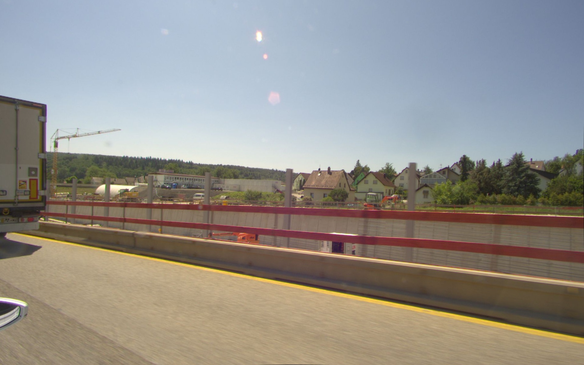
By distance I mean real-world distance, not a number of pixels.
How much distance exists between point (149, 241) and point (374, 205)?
31730mm

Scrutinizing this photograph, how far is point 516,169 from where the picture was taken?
5858 centimetres

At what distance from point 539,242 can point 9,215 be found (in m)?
33.3

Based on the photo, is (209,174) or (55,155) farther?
(209,174)

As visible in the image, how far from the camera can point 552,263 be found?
24054 mm

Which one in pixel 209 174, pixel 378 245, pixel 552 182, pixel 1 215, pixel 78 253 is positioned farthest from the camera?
pixel 552 182

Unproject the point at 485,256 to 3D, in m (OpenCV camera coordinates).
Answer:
(17.14, 5.86, 26.42)

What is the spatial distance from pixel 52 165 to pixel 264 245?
31.8 metres

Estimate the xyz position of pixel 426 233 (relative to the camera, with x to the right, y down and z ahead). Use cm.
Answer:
(1319, 432, 2939)

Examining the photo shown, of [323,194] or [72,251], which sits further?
[323,194]

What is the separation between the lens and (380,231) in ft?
104

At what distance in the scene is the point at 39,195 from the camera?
328 inches

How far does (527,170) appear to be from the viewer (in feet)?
192

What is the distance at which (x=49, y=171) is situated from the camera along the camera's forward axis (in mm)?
8499

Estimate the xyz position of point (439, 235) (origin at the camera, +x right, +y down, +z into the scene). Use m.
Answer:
(14.20, 4.39, 28.72)

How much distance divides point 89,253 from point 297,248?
30203 millimetres

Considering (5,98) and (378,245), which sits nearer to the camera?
(5,98)

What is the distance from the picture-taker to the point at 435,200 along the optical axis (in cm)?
4768

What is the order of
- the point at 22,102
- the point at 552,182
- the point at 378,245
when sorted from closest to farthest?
1. the point at 22,102
2. the point at 378,245
3. the point at 552,182

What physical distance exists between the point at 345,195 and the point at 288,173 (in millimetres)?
52936

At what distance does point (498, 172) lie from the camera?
2398 inches

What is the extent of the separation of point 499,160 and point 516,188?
31.4 feet

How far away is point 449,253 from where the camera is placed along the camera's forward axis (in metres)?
28.0
